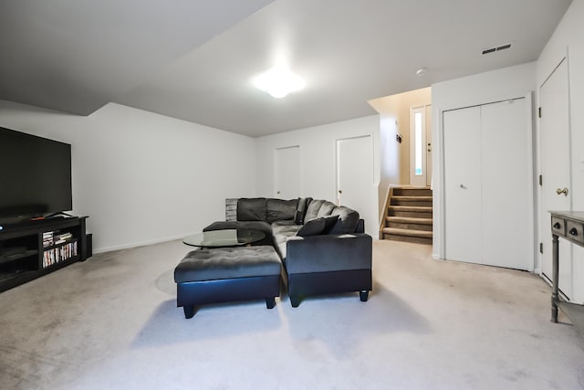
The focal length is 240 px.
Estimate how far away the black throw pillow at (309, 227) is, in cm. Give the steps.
Edge pixels: (297, 231), (325, 227)
True span ≈ 24.1 cm
Span in pixels = √((325 - 297)² + (231 - 227)²) = 28 px
Depth = focal length × true span / span in pixels = 240 × 24.1 / 28 = 206.6 cm
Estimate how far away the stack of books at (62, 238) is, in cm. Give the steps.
Edge pixels: (53, 240), (72, 235)
True span ≈ 23.9 cm
Span in pixels = √((72 - 53)² + (240 - 235)²) = 20 px
Depth = focal length × true span / span in pixels = 240 × 23.9 / 20 = 286.8 cm
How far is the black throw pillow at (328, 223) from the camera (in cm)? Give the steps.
Edge pixels: (327, 215), (327, 234)
True span ≈ 16.6 cm
Span in pixels = 234 - 215 = 19 px
Depth = focal length × true span / span in pixels = 240 × 16.6 / 19 = 209.7 cm
